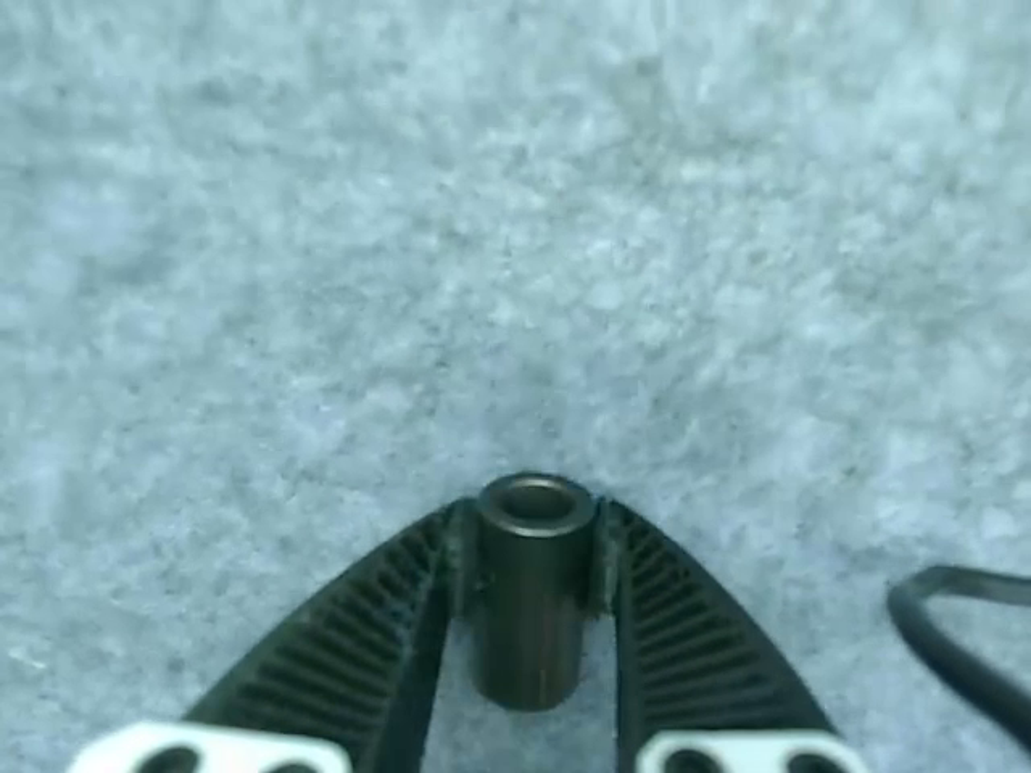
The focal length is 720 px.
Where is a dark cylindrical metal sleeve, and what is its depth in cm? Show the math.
Location: (535, 519)
Endpoints: (526, 709), (537, 474)
Apparent size = √((537 − 526)² + (709 − 474)²) = 235 px
True size ≈ 4.0 cm
Depth = focal length × true size / apparent size = 720 × 4.0 / 235 = 12.3 cm
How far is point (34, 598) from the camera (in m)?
0.129
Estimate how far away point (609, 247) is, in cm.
10.1
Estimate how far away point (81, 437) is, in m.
0.116
